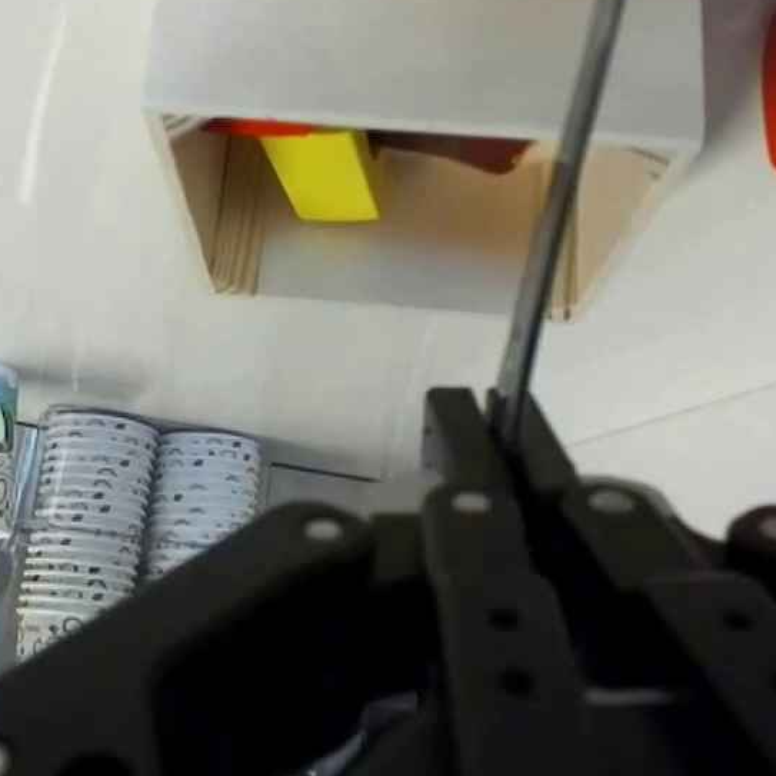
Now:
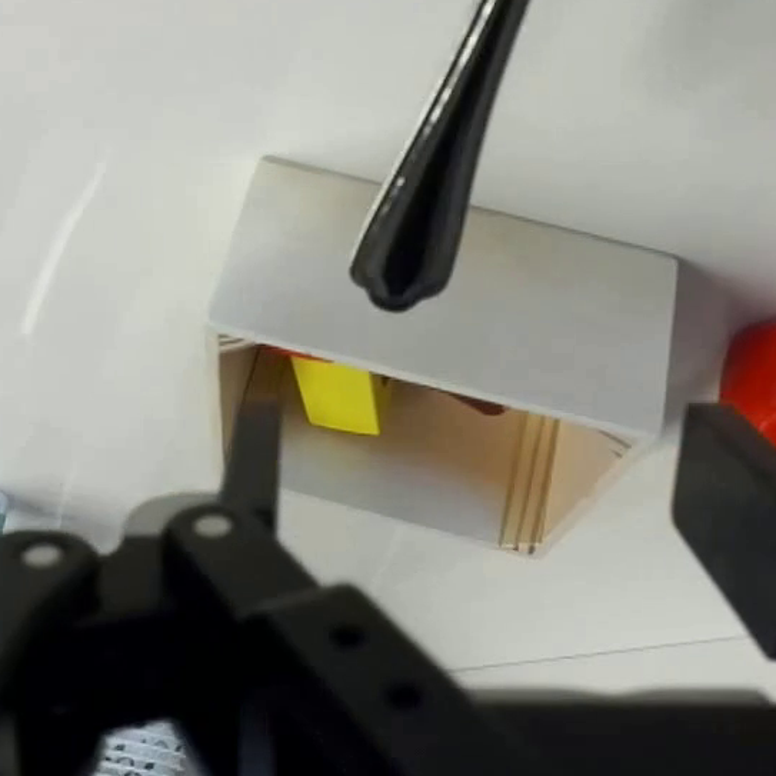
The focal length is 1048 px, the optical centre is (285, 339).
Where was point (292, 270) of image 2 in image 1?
[235, 22]
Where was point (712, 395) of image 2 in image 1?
[755, 89]
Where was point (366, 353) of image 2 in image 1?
[342, 106]
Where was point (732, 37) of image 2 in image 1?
out of view
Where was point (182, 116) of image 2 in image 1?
out of view
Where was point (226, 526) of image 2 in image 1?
on the gripper
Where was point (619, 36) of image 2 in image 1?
out of view
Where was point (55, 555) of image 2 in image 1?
on the gripper
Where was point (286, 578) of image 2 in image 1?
on the gripper
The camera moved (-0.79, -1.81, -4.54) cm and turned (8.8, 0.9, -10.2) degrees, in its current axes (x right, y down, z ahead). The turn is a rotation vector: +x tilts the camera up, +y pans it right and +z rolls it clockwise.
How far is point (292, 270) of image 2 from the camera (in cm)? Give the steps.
Match in image 1: (235, 22)
Lens distortion: small
Corrected for the turn = (235, 22) rotated by (-8.8, -0.9, 10.2) degrees = (262, 185)
Parallax in y = 185 - 270 = -85 px
Pixels from centre = 185 - 339 = -154 px
Depth = (focal length · move down - pixels from centre · move ahead) / parallax = (1048 · (-1.81) - (-154) · (-4.54)) / (-85) = (-1896.88 - 699.16) / (-85) = -2596.04 / (-85) = 30.5 cm
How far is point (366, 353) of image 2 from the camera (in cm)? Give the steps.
Match in image 1: (342, 106)
Lens distortion: small
Corrected for the turn = (342, 106) rotated by (-8.8, -0.9, 10.2) degrees = (350, 282)
Parallax in y = 282 - 353 = -71 px
Pixels from centre = 282 - 339 = -57 px
Depth = (focal length · move down - pixels from centre · move ahead) / parallax = (1048 · (-1.81) - (-57) · (-4.54)) / (-71) = (-1896.88 - 258.78) / (-71) = -2155.66 / (-71) = 30.4 cm
